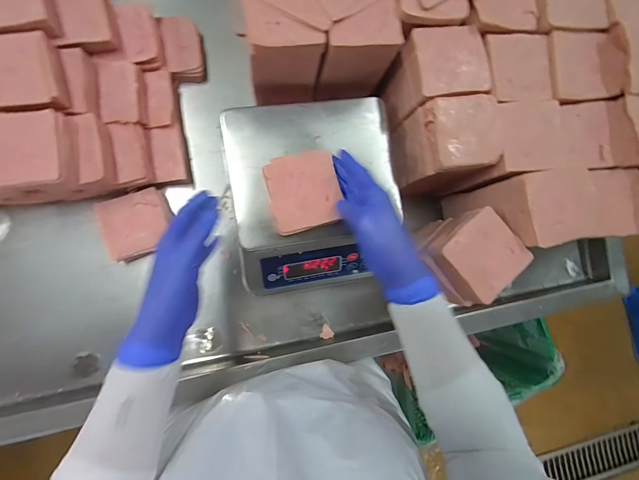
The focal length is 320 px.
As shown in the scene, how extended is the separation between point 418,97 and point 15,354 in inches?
26.55

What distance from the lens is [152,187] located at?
1.607ft

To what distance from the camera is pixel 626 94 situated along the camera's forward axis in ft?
1.36

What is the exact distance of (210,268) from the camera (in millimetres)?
524

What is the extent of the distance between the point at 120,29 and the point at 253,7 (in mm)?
236

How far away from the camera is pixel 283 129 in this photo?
17.06 inches

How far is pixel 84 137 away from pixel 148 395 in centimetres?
34.2

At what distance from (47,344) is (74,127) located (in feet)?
1.05

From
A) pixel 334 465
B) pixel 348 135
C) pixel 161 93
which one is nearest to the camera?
pixel 334 465

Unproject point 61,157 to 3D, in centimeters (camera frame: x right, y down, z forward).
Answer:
(-32.2, -10.4, 40.4)

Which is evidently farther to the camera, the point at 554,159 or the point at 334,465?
the point at 554,159

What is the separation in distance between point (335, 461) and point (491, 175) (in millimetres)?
383

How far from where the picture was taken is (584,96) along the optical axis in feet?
1.38

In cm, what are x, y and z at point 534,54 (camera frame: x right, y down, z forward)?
(28.3, -24.3, 42.4)

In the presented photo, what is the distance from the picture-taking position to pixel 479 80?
40.6 centimetres

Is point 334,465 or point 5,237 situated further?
point 5,237

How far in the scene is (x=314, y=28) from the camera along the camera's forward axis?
1.240 feet

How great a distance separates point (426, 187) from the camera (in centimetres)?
56.8

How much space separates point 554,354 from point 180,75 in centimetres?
111.5

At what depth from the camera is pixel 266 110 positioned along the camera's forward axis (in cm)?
42.9

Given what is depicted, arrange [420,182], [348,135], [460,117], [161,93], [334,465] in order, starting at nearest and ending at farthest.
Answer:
[334,465]
[460,117]
[348,135]
[161,93]
[420,182]

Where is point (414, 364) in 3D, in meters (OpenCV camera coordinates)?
(0.104, 0.136, 0.353)

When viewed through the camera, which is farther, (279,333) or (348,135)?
(279,333)
